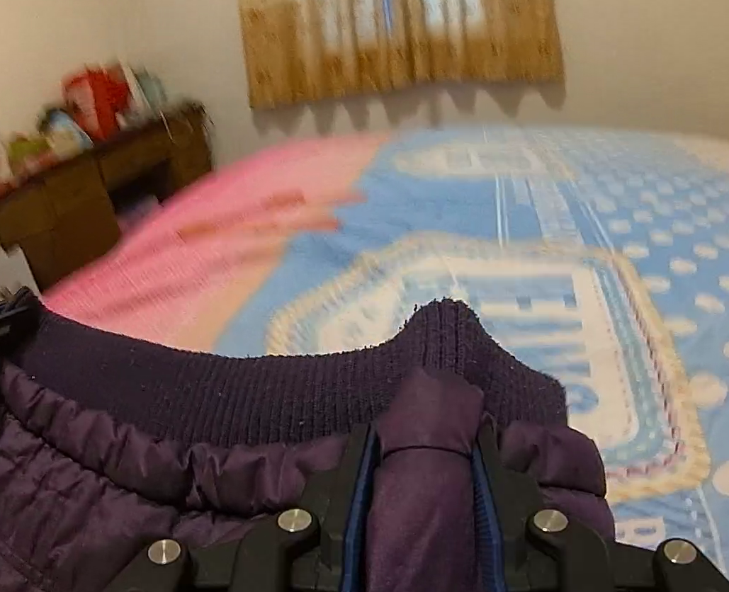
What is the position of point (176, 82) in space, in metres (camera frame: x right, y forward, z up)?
(-1.054, 2.035, 1.164)

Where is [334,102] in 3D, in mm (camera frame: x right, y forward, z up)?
(-160, 1950, 922)

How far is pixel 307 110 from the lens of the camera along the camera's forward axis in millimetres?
1997

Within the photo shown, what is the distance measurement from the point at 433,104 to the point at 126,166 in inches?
54.36

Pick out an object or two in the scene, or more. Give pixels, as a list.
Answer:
- dark purple padded jacket [129, 508]
- ribbed knit hem [286, 395]

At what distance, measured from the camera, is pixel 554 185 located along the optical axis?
62.5 centimetres

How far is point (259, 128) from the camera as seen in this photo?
209.2 cm

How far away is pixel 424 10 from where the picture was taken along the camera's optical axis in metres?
1.580

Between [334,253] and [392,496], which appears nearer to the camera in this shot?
[392,496]

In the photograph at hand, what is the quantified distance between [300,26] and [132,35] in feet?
3.611

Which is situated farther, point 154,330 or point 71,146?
point 71,146

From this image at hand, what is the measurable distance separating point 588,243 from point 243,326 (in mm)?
371

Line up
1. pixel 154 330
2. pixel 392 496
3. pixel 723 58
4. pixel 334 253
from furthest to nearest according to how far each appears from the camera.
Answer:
pixel 723 58, pixel 334 253, pixel 154 330, pixel 392 496

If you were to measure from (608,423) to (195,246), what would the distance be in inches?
22.06

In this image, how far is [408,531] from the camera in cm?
8.1

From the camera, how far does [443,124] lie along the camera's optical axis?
73.96 inches

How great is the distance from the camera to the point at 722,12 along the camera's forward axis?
1152 millimetres

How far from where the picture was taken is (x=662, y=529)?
16.2cm
